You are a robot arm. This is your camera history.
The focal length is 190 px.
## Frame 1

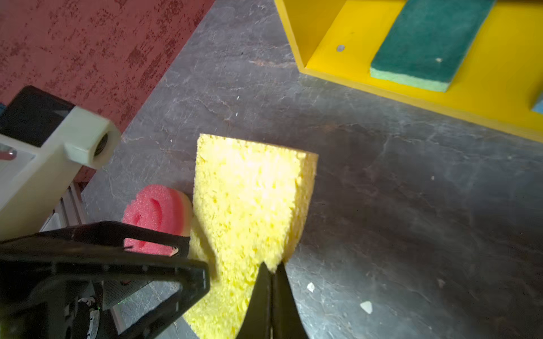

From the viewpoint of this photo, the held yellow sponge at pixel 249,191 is 3.6 inches away.
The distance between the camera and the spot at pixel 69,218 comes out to 15.9 inches.
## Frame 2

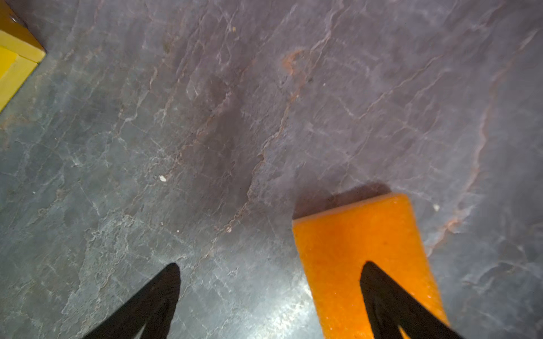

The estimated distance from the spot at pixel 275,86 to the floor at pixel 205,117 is 2.3 inches.
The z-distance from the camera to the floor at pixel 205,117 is 5.8 inches.
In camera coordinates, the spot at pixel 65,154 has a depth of 6.4 inches.
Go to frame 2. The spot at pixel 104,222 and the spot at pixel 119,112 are 3.4 inches apart.
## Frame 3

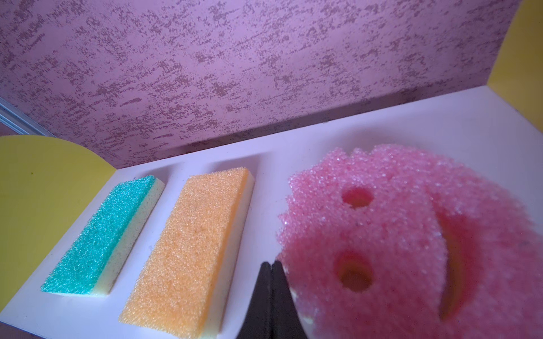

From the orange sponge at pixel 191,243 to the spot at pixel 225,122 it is 10.6 inches.
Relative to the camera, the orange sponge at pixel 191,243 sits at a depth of 5.7 inches.
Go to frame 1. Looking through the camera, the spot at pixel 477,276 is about 5.6 inches away.
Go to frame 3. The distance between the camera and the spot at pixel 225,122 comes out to 14.8 inches.
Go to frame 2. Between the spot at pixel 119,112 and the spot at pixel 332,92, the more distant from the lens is the spot at pixel 119,112.
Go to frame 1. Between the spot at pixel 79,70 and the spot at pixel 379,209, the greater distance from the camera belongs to the spot at pixel 79,70.
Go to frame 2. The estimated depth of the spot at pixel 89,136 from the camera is 6.3 inches.
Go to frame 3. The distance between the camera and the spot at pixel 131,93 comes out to 14.3 inches.
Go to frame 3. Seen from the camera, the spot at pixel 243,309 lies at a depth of 4.8 inches.
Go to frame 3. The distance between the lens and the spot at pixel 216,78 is 12.2 inches.
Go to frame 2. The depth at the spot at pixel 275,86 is 5.6 inches.
